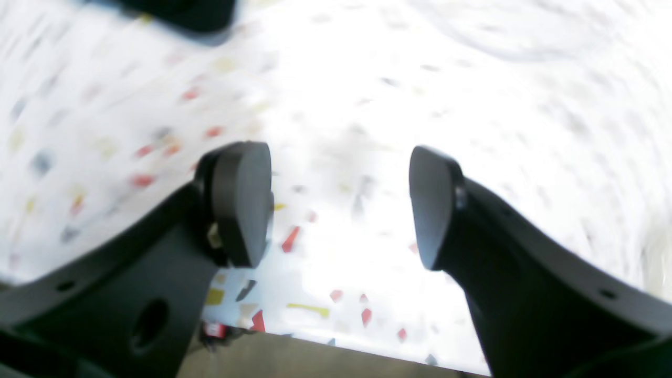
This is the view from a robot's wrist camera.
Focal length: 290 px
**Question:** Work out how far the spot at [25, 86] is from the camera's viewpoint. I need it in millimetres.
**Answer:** 168mm

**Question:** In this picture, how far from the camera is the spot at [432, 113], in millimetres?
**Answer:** 197mm

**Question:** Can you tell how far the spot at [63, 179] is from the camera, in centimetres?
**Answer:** 17.4cm

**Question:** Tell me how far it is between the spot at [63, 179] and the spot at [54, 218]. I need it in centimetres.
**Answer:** 2.5cm

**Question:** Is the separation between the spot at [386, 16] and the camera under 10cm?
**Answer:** nope

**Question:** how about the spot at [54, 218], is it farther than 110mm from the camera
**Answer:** yep

